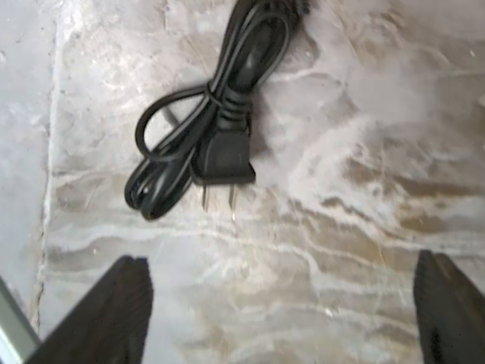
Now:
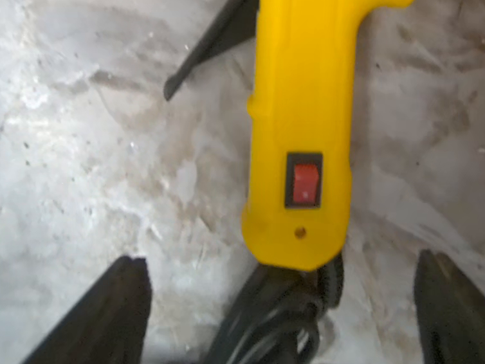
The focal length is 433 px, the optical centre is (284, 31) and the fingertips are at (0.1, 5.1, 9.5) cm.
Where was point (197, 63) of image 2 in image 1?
out of view
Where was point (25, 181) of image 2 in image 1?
out of view
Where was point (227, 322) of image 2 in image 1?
[229, 31]
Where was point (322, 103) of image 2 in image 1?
out of view
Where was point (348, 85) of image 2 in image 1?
out of view
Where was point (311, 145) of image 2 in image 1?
out of view
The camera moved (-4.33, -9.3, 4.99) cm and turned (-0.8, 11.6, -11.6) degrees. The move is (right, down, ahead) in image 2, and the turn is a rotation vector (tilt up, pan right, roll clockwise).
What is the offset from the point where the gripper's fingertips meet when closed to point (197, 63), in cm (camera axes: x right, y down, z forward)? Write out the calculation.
In image 1: out of view, so can't triangulate
Depth by eye ≈ 13.3 cm
Right of the camera = (x - centre x) × depth / focal length = (197 - 284) × 13.3 / 433 = -2.7 cm
Down from the camera = (y - centre y) × depth / focal length = (63 - 31) × 13.3 / 433 = 1.0 cm
From the fingertips = (right, down, depth) - fingertips = (-2.7, 1.0, 13.3) - (0.1, 5.1, 9.5) = (-2.8, -4.1, 3.8) cm
Would closing now pinch that exact spot? no
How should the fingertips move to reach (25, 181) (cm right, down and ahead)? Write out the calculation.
In image 1: out of view, so can't triangulate
Depth by eye ≈ 13.4 cm
Right of the camera ≈ -8.0 cm
Down from the camera ≈ 4.4 cm
From the fingertips = (right, down, depth) - fingertips = (-8.0, 4.4, 13.4) - (0.1, 5.1, 9.5) = (-8.1, -0.7, 3.9) cm
Would closing now pinch that exact spot? no
